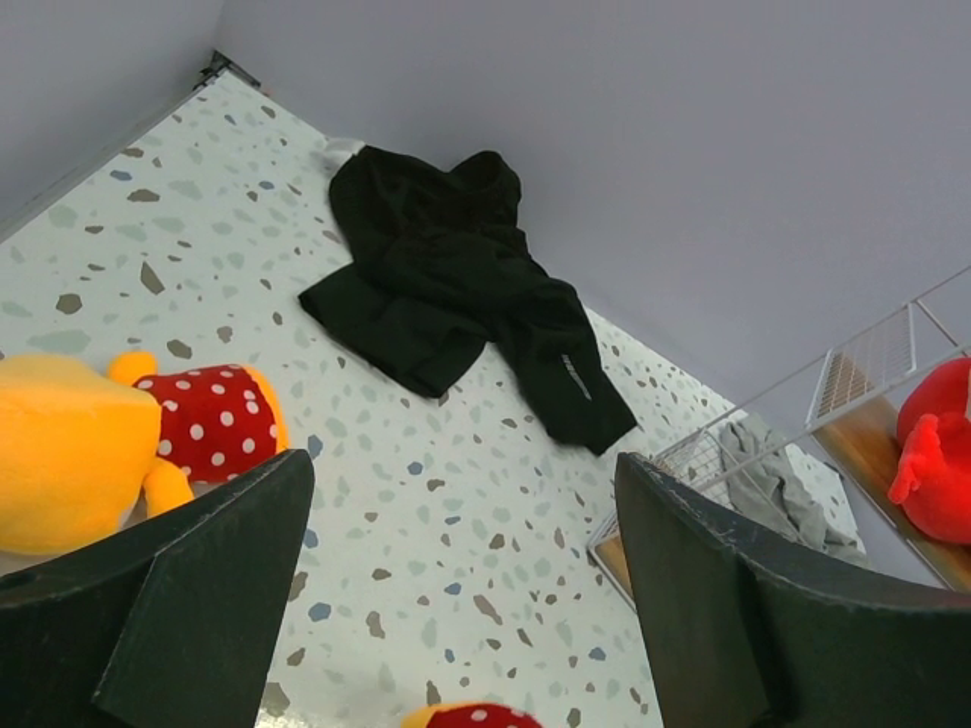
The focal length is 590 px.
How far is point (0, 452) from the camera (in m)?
0.267
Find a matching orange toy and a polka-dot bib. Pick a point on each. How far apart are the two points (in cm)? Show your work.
Matching orange toy: pixel (932, 484), depth ≈ 36.6 cm
Polka-dot bib: pixel (217, 436), depth ≈ 34.9 cm
Offset in the image plane ≈ 44.0 cm
Depth offset = 36.6 - 34.9 = 1.7 cm
Distance = √(offset in the image plane² + depth offset²) = √(44.0² + 1.7²) = 44.0 cm
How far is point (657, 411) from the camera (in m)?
0.784
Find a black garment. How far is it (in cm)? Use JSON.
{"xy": [443, 279], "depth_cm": 59.1}
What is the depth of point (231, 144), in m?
0.597
